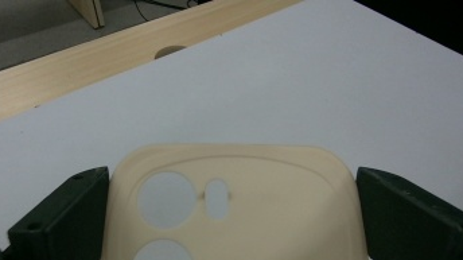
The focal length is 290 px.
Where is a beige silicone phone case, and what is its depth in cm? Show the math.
Location: (256, 259)
Endpoints: (105, 233), (362, 233)
Span in pixels = 362 − 105 = 257 px
True span ≈ 7.6 cm
Depth = focal length × true span / span in pixels = 290 × 7.6 / 257 = 8.6 cm
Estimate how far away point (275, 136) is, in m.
0.243
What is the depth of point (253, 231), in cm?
8.5
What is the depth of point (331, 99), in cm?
27.4
